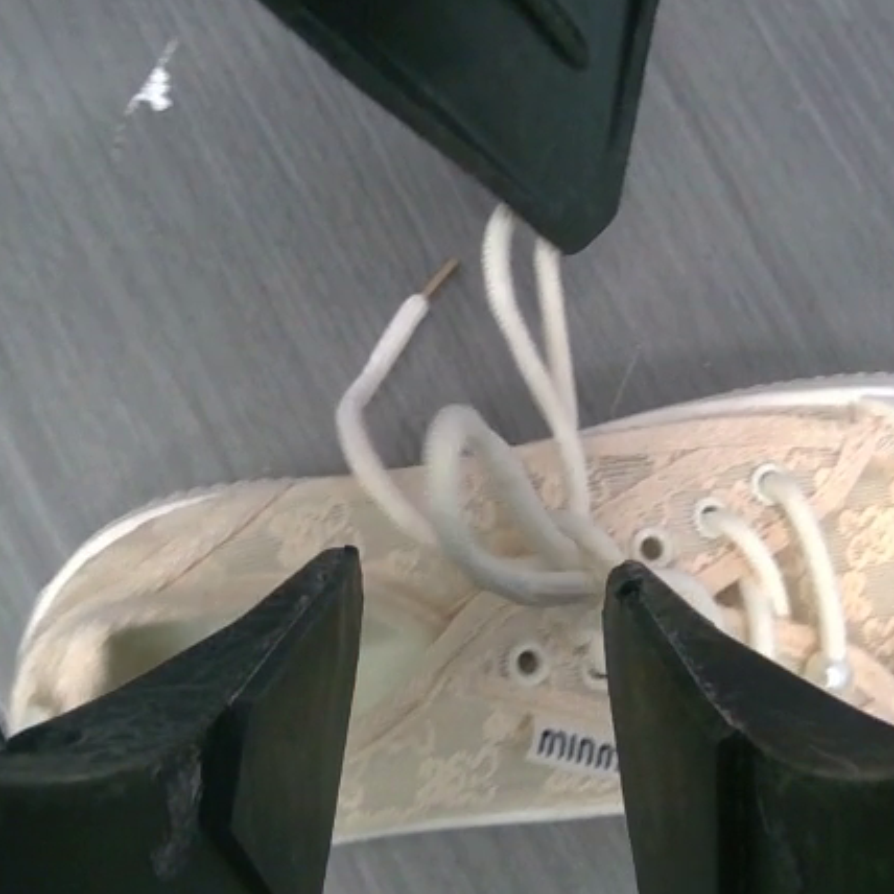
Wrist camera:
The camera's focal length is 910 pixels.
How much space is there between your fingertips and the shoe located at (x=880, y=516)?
About 107 mm.
